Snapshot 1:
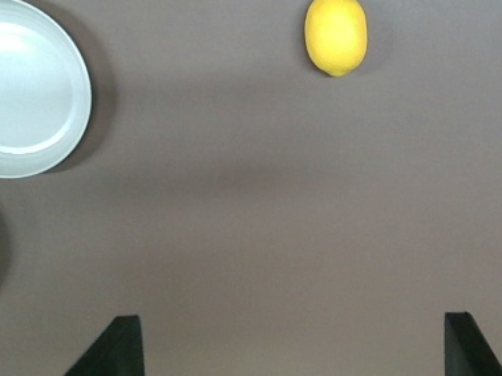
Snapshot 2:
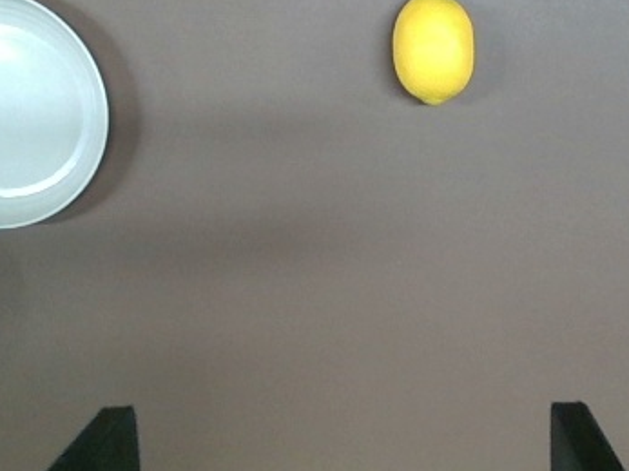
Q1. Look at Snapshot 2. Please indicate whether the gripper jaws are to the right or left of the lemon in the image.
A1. Left.

